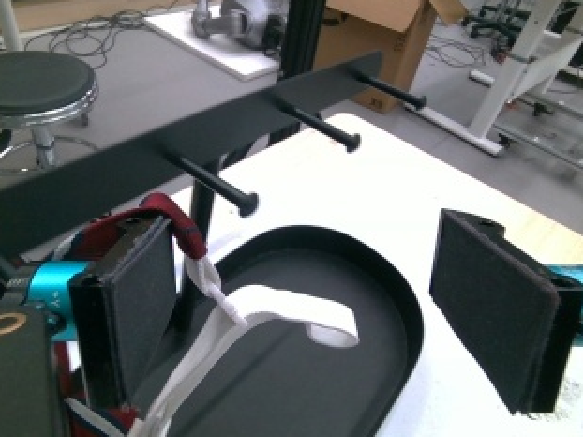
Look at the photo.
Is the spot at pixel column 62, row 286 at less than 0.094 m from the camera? yes
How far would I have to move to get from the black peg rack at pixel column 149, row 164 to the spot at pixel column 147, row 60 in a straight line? about 2.153 m
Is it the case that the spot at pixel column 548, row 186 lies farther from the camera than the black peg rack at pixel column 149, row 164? yes
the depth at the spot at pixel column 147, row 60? about 2.022 m
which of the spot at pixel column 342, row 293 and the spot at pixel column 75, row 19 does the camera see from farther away the spot at pixel column 75, row 19
